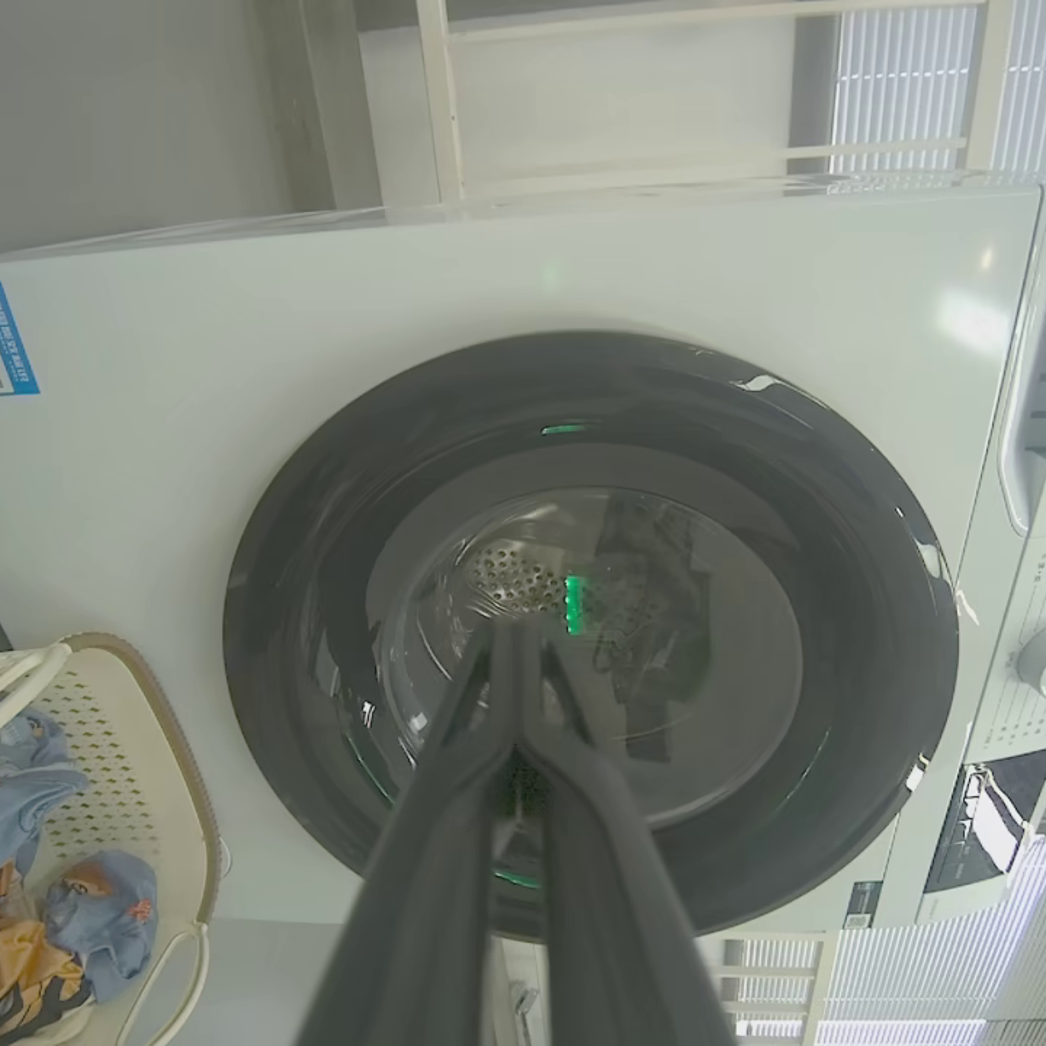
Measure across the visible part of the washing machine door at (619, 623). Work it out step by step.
Physical size: about 45.7 cm
Opposite edges: (232, 559), (950, 678)
Size in the image = sqrt((950 - 232)^2 + (678 - 559)^2) = 728 px
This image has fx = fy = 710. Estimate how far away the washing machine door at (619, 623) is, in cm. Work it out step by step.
Distance from the camera = focal length * physical size / size in the image = 710 * 45.7 / 728 = 44.6 cm
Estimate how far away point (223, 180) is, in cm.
91.8
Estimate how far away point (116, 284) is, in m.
0.406
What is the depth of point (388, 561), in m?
0.466
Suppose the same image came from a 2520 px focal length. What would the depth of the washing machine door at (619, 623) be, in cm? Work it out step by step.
Distance from the camera = focal length * physical size / size in the image = 2520 * 45.7 / 728 = 158.2 cm
